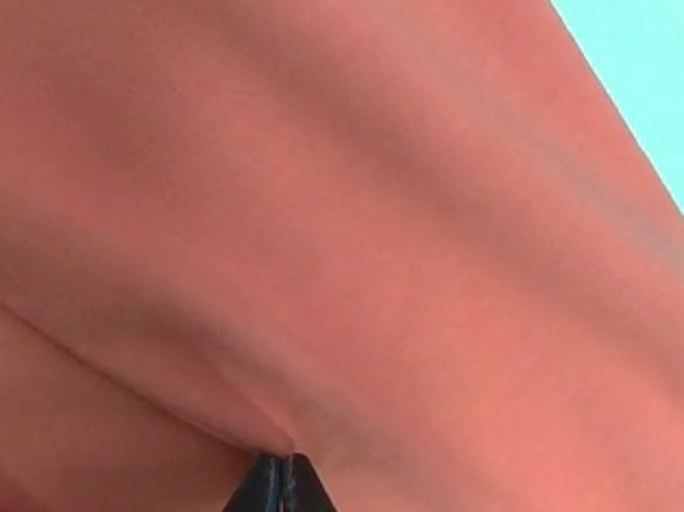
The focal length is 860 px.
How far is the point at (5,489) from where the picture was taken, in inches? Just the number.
5.2
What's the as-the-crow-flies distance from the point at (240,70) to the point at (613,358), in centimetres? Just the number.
8.6
